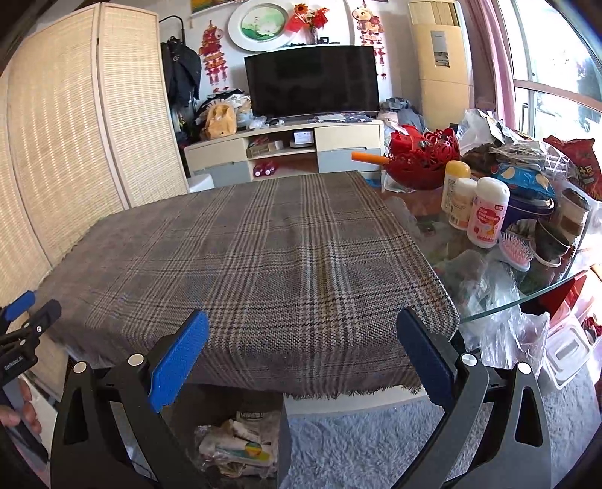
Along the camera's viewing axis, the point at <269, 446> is 31 centimetres out.
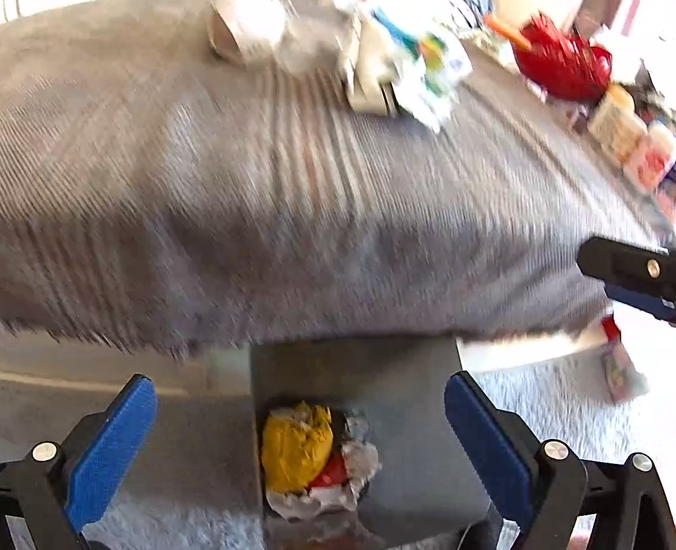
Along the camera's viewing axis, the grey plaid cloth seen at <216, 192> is 15 centimetres out.
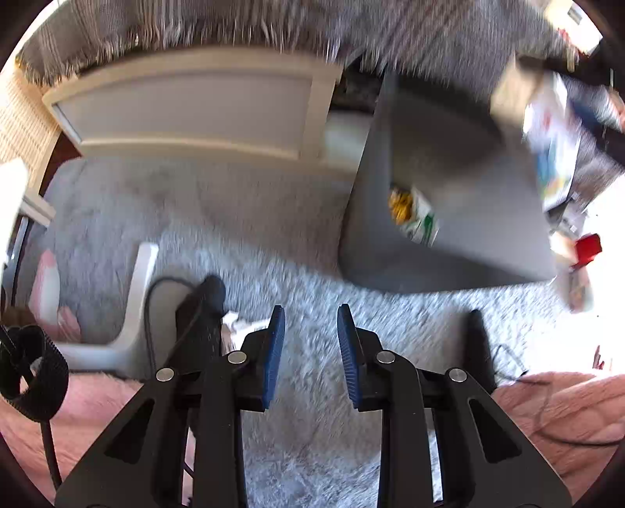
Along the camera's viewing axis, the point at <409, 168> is 32 centimetres out.
